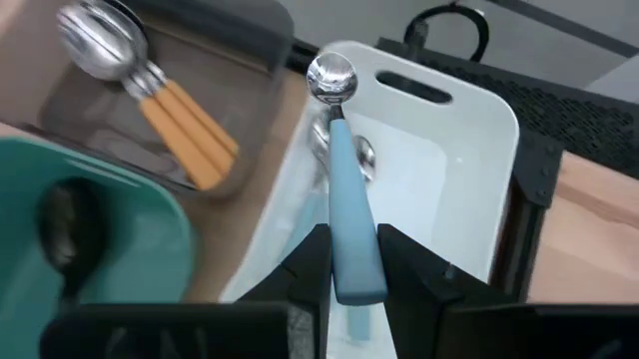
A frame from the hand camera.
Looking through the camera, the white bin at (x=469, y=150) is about 25.1 centimetres away.
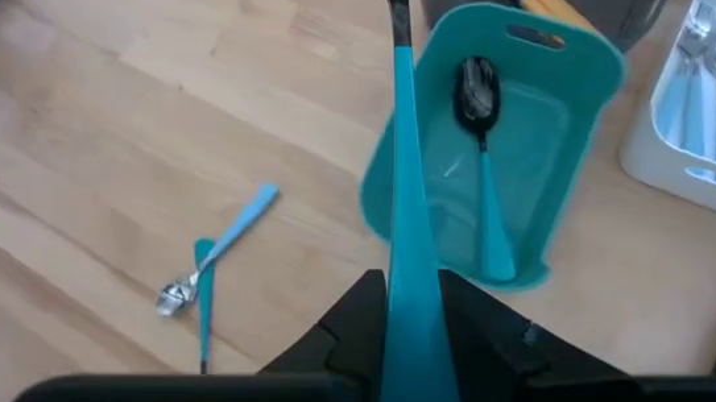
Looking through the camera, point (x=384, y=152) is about 32.9 centimetres away.
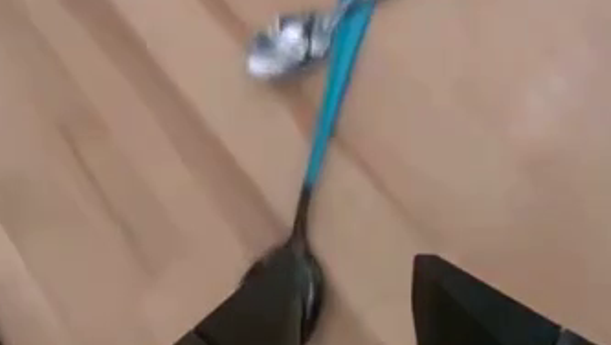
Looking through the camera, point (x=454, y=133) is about 25.5 centimetres away.
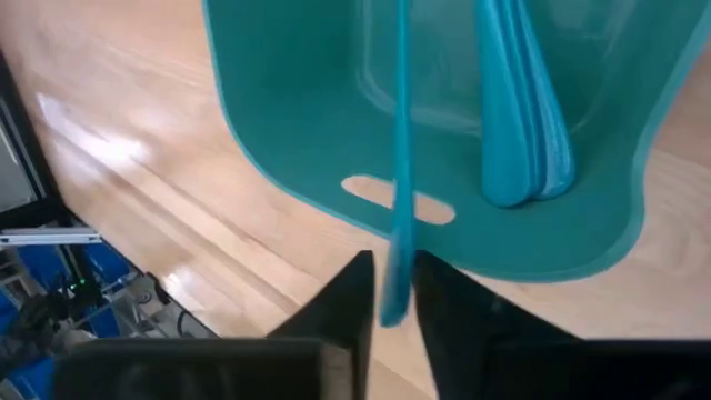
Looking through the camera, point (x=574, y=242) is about 11.0 centimetres away.
